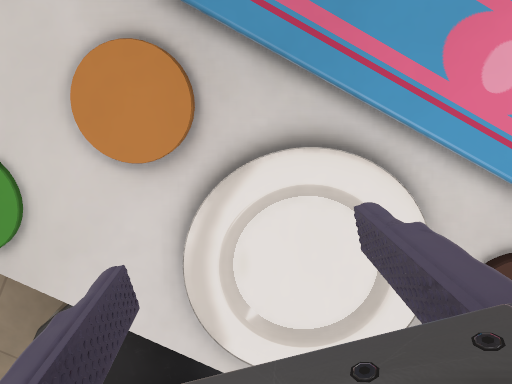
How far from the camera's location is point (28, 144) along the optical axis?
0.298m

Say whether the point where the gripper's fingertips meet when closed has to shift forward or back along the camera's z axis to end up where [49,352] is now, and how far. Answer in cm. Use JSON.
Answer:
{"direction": "back", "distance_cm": 6.6}

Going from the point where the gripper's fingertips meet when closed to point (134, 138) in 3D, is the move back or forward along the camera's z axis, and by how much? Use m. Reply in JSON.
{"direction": "forward", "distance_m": 0.102}

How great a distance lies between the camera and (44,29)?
0.906ft

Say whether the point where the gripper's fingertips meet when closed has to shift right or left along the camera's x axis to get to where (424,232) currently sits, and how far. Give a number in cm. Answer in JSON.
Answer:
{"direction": "right", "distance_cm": 6.4}

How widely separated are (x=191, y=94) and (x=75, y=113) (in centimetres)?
8.7

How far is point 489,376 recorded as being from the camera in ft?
0.184

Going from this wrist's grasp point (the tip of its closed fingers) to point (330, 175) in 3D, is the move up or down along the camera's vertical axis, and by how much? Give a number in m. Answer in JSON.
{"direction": "up", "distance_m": 0.044}

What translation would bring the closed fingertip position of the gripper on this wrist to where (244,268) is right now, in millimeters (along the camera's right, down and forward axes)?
(-4, 32, 135)

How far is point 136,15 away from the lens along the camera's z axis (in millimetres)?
273

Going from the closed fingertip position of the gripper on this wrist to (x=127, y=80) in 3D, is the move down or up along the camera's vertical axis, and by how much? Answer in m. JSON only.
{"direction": "up", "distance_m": 0.112}

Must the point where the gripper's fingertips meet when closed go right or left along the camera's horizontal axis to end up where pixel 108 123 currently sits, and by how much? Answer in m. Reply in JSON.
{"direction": "left", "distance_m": 0.104}

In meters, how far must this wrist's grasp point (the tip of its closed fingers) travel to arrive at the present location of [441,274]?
0.097

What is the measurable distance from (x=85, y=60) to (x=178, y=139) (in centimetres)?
8.4

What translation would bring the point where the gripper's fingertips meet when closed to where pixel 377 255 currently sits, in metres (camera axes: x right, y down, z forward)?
(0.055, -0.006, -0.028)

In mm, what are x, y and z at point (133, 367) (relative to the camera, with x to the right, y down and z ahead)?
(-298, 426, 927)

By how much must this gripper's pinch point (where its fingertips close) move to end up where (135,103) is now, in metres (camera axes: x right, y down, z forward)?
(-0.082, -0.096, 0.095)

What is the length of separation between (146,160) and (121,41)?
0.085m

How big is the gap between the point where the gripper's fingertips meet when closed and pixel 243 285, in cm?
14.7

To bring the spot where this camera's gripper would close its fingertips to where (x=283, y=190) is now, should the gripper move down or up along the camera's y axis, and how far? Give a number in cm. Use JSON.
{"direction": "up", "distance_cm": 3.3}
